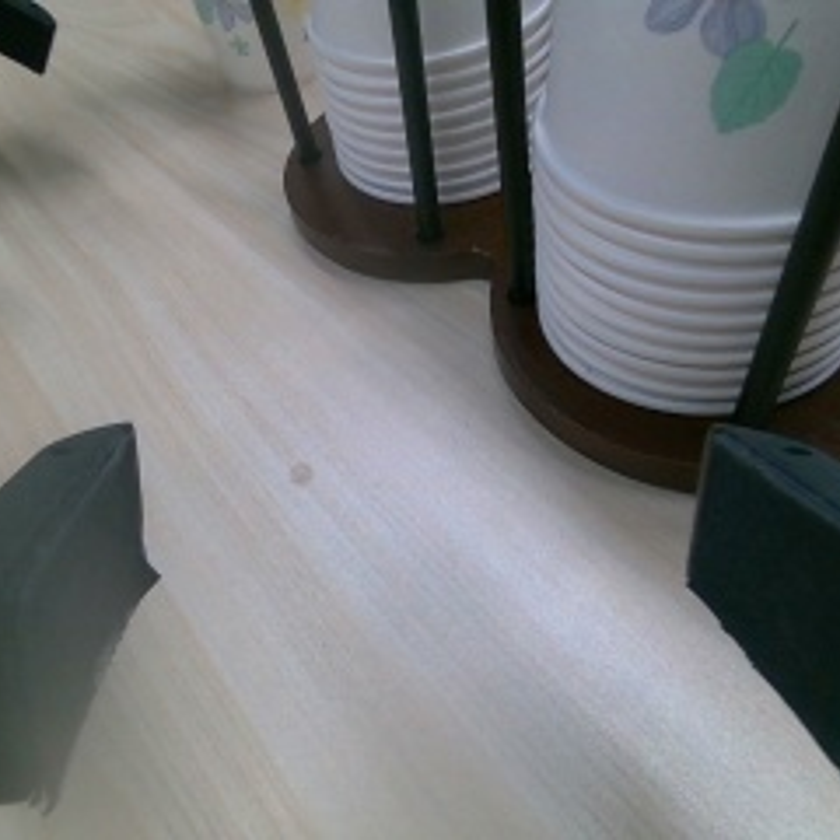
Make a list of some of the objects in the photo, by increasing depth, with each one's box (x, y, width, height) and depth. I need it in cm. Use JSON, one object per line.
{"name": "white paper cup", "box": [318, 66, 176, 50], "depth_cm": 20.0}
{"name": "white paper cup", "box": [315, 42, 235, 60], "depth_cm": 20.7}
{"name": "white paper cup", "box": [322, 88, 175, 70], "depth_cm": 20.9}
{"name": "white paper cup", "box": [332, 122, 162, 46], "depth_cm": 21.2}
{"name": "white paper cup", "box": [336, 147, 161, 35], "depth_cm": 22.4}
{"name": "white paper cup", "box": [336, 150, 164, 56], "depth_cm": 22.9}

